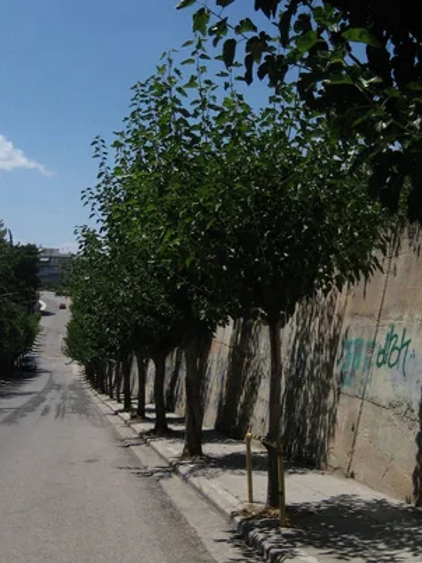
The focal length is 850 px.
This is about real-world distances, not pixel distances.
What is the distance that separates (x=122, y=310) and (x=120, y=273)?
5.25 ft

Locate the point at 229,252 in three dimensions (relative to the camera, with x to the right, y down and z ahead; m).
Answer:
(0.21, -0.32, 9.34)

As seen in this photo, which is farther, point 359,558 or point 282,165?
point 282,165

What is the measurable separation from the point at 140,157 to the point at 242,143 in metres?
4.71

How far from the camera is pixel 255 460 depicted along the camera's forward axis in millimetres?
16328

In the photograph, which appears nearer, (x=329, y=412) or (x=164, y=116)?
(x=164, y=116)

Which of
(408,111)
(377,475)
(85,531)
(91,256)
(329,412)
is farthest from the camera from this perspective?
(91,256)

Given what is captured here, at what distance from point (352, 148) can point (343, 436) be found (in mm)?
5720

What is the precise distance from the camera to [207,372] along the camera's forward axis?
2600cm

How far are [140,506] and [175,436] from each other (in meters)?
10.8

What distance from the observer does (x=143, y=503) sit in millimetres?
11394

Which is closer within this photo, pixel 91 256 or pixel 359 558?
pixel 359 558

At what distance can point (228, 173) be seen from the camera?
916 centimetres

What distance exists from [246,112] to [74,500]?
221 inches

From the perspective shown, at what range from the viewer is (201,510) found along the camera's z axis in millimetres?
11035

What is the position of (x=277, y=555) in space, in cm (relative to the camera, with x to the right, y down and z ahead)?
(60, 246, 759)

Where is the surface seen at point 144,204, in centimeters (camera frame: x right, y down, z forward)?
(-89, -103, 1137)

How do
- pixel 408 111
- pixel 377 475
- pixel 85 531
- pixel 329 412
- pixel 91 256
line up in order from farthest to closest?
pixel 91 256 → pixel 329 412 → pixel 377 475 → pixel 85 531 → pixel 408 111

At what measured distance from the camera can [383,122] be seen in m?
4.46

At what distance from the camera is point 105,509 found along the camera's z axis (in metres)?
10.8

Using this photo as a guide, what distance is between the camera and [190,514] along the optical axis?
10640 millimetres

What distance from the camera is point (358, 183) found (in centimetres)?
913

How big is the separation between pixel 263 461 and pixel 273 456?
684cm
